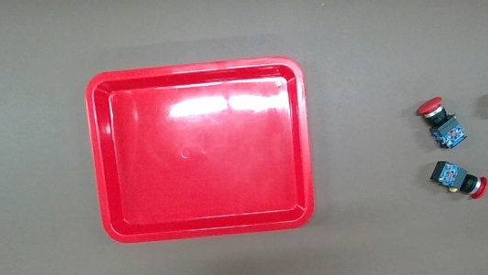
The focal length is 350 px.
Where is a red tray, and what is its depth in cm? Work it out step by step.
Pixel: (201, 145)
Edge pixels: (94, 159), (307, 140)
Size in pixels = √((307 − 94)² + (159 − 140)²) = 214 px
Real size ≈ 32.9 cm
Depth = focal length × real size ÷ size in pixels = 350 × 32.9 ÷ 214 = 53.8 cm
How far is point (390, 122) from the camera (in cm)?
56.9
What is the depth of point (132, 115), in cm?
56.2
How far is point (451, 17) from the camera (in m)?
0.55
